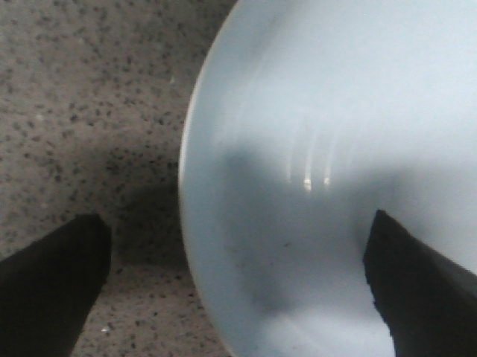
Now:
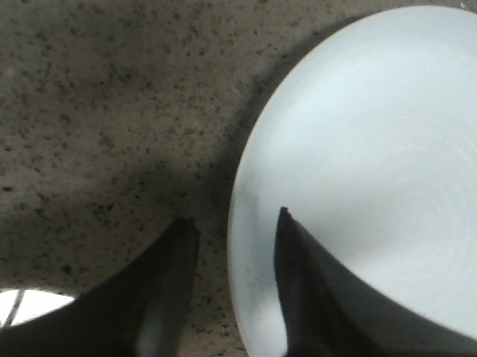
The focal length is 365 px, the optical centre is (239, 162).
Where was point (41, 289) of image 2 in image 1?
out of view
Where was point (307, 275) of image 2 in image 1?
on the gripper
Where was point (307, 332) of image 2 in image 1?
on the gripper
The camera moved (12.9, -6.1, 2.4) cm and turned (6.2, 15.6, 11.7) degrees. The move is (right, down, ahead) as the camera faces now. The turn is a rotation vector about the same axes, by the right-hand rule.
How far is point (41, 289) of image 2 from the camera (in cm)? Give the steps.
Same point in image 1: out of view, so can't triangulate
Depth ~ 12.7 cm
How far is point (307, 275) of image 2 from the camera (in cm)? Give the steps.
Same point in image 1: it moves with the camera, so can't triangulate
Depth ~ 9.2 cm
